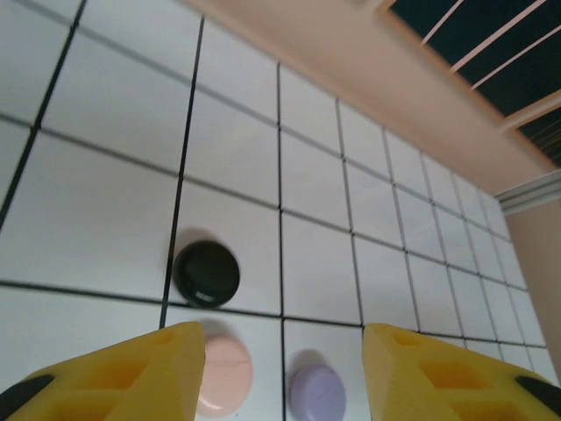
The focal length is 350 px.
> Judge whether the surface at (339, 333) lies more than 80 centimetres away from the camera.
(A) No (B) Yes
A
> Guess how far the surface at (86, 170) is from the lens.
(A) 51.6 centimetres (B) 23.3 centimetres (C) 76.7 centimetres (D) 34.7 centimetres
B
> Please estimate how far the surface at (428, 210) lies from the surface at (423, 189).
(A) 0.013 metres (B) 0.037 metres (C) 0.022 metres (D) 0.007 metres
B
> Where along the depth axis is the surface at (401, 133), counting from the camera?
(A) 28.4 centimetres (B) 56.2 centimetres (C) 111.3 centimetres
B
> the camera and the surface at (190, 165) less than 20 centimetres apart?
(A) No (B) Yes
A
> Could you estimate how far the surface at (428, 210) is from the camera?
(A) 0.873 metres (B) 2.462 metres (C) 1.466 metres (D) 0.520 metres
D
